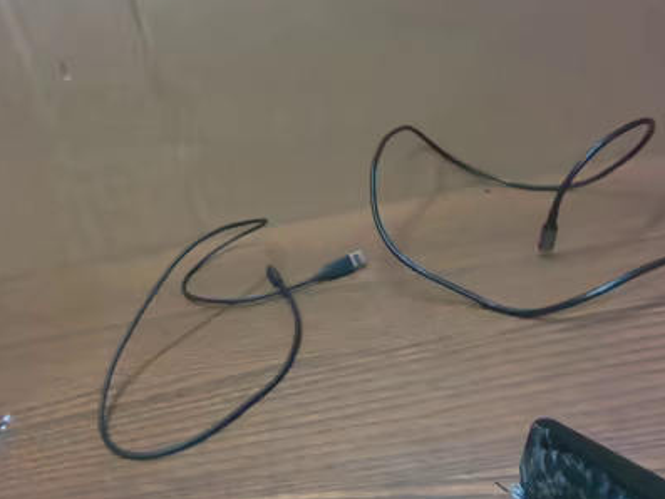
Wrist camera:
**Question:** Tell me which of pixel [20, 138] and pixel [573, 355] is more distant from the lens.
**Answer:** pixel [20, 138]

**Question:** camera distance: pixel [551, 352] less than pixel [615, 9]? Write 1 for yes and 0 for no.
**Answer:** 1

**Question:** Which lies at the greater depth: pixel [617, 278] or pixel [513, 442]?
**Answer:** pixel [617, 278]

**Question:** Depth reading at pixel [325, 221]? Use millimetres. Number only.
**Answer:** 617

